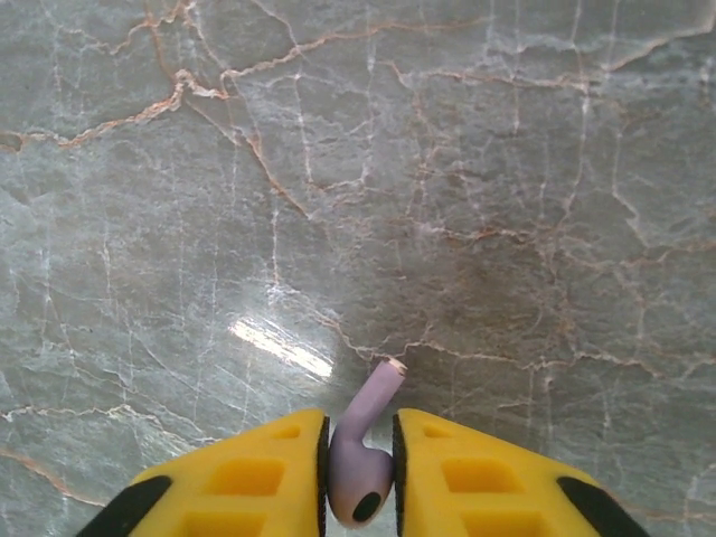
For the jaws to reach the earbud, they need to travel 0.0 inches to the left, 0.1 inches down and 0.4 inches back.
